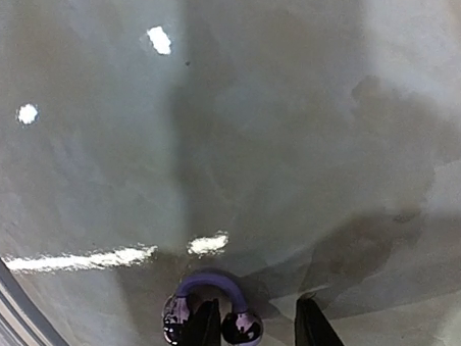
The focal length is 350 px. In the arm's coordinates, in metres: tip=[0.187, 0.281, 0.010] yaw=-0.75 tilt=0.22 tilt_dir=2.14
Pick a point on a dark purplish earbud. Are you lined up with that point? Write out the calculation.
Dark purplish earbud: pixel (242, 327)
Spot straight below the gripper: (257, 315)
Offset right in the image ≈ -0.004 m
Offset up in the image ≈ 0.001 m
Image right, in the arm's axes = (cos(yaw), sin(yaw)) = (cos(-0.75), sin(-0.75)) = (0.732, -0.682)
Image up, in the arm's axes = (-sin(yaw), cos(yaw)) = (0.682, 0.732)
Move = offset right × image right + offset up × image up = -0.004 × (0.732, -0.682) + 0.001 × (0.682, 0.732) = (-0.002, 0.003) m
New position = tip + move = (0.187, 0.281) + (-0.002, 0.003) = (0.185, 0.284) m
Distance to move = √((-0.002)² + 0.003²) = 0.004 m
Lined up (within 0.02 m)? 0.004 < 0.02, so yes
